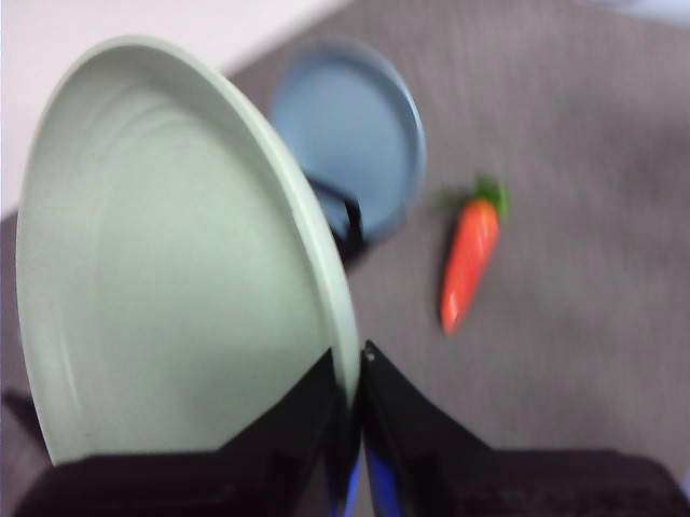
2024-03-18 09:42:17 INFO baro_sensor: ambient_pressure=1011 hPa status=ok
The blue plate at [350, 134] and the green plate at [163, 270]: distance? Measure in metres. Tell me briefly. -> Somewhere around 0.373 m.
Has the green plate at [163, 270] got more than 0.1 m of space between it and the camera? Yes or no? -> yes
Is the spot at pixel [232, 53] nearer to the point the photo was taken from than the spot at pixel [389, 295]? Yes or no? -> no
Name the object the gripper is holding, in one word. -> Plate
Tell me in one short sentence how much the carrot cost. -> I can't tell the carrot's price from a photo.
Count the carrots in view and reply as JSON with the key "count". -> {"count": 1}
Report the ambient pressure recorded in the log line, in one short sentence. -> The logged ambient pressure is 1011 hPa.
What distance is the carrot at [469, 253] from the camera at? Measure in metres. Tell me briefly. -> 0.504 m, roughly.
